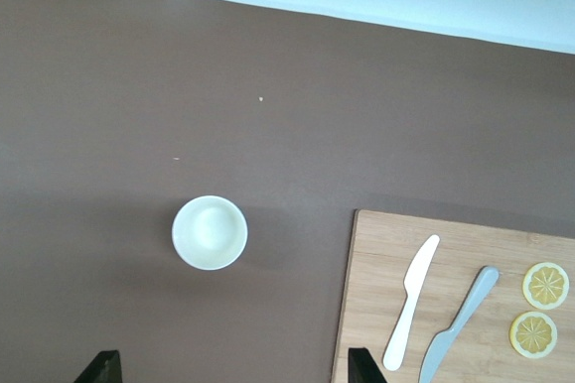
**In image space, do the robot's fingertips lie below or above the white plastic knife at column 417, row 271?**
The robot's fingertips appear below the white plastic knife at column 417, row 271 in the photo.

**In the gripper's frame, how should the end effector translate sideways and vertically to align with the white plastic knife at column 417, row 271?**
The sideways and vertical offset from the gripper's axis to the white plastic knife at column 417, row 271 is 206 mm to the right and 43 mm down.

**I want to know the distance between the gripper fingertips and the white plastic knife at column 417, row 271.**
About 364 mm from the white plastic knife at column 417, row 271.

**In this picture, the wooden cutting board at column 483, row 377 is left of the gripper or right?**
Right, as far as I can tell.

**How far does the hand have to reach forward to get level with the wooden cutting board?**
Approx. 288 mm.

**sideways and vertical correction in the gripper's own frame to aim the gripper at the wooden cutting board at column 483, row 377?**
To center the wooden cutting board at column 483, row 377 on the tool axis, the gripper moves 291 mm to the right and 176 mm down.

